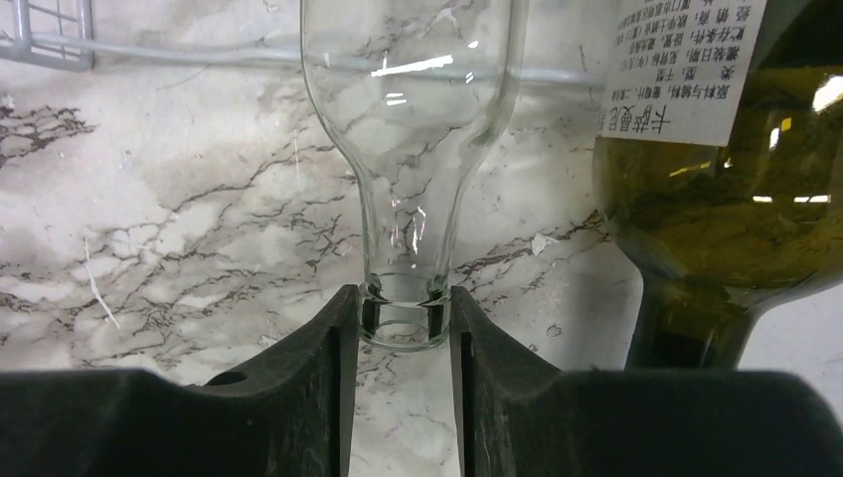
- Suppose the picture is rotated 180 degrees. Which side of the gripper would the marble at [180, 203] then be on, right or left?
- right
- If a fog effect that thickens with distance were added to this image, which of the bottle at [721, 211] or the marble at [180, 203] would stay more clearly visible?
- the bottle
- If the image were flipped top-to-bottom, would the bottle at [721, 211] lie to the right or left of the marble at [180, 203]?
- right
